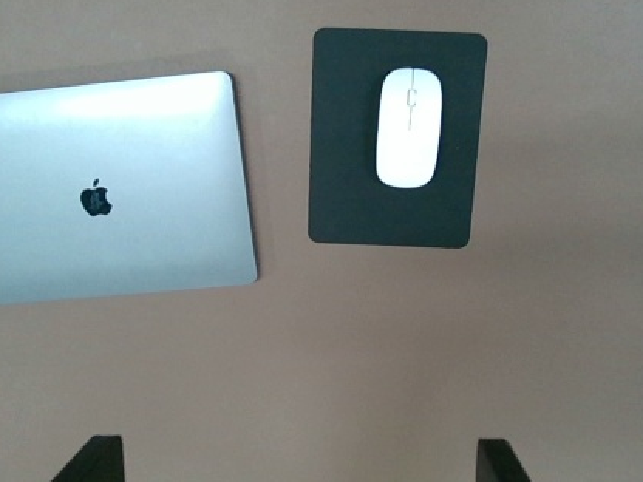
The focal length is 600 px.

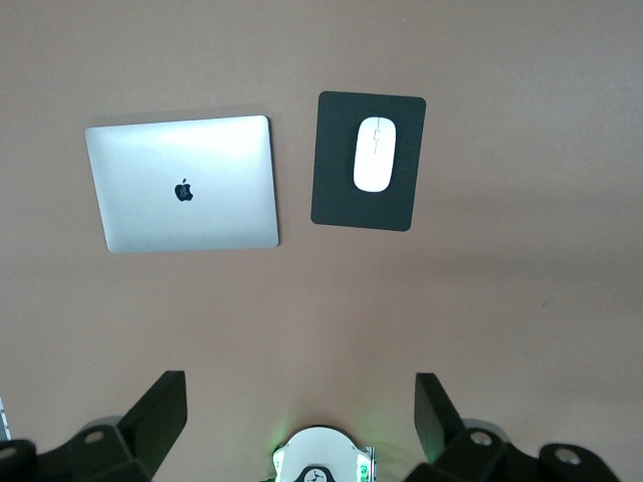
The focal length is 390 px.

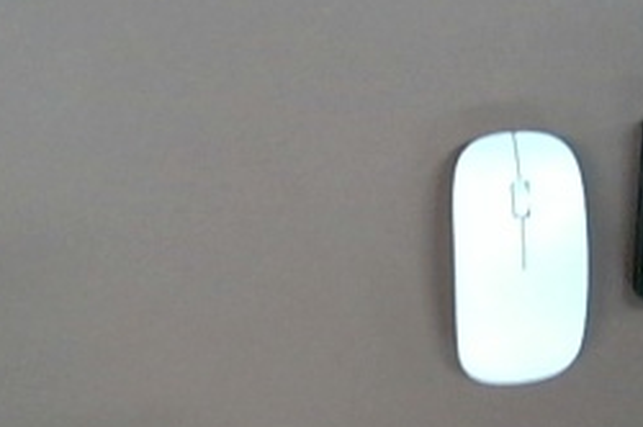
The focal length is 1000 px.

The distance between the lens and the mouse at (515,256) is 16.5 in.
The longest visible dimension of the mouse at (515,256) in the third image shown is 4.3 in.
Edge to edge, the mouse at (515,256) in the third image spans 2.3 in.
